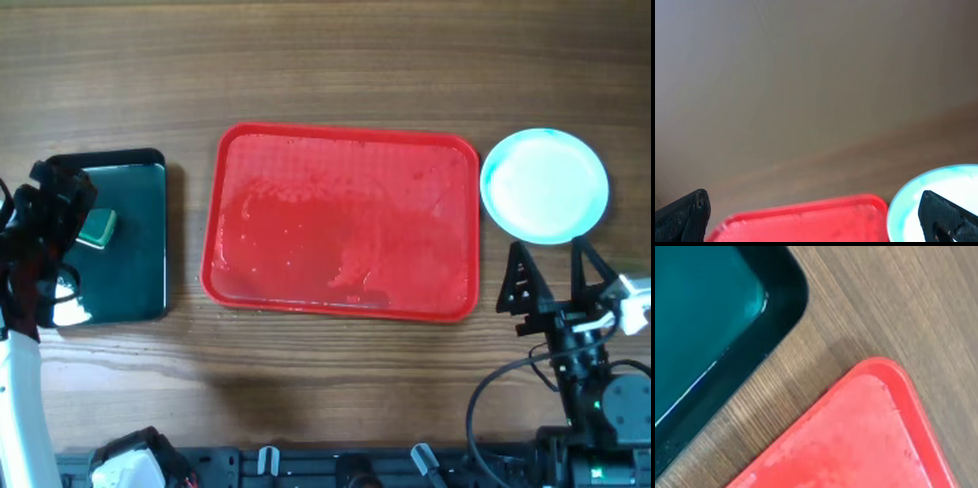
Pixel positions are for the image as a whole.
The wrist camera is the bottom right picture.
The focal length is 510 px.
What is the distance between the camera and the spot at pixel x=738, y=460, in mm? 351 millimeters
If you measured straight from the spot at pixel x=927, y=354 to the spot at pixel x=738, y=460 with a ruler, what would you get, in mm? 215 millimeters
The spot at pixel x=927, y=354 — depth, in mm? 480 millimeters
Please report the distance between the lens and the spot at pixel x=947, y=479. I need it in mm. 478 millimeters
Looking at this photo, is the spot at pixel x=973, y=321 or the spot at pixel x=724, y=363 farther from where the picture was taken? the spot at pixel x=973, y=321
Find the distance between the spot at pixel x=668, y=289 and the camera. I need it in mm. 308 millimeters
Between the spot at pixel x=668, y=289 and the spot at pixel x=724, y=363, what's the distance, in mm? 62 millimeters
